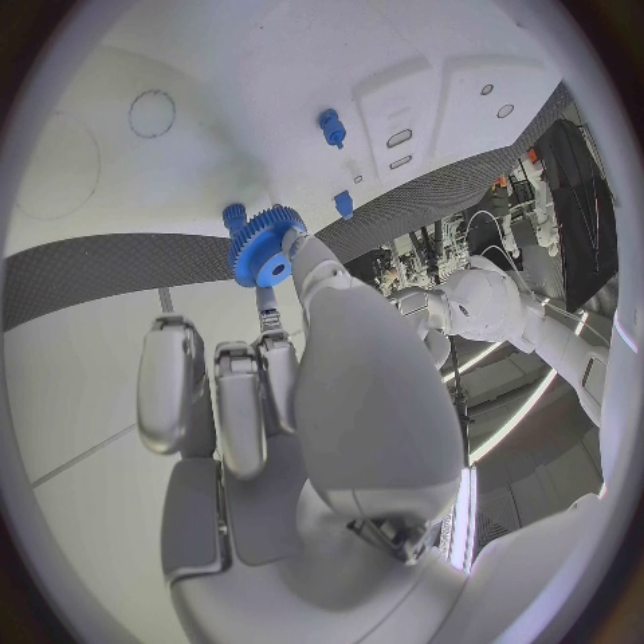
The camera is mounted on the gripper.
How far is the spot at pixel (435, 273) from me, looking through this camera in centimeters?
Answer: 63.3 cm
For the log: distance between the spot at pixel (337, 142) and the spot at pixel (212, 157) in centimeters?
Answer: 8.0 cm
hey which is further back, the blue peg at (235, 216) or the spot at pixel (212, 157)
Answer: the blue peg at (235, 216)
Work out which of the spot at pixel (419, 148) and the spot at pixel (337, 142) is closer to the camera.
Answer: the spot at pixel (337, 142)
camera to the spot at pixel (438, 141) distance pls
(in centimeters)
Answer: 12.4 cm
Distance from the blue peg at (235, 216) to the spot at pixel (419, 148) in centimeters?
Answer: 18.5 cm
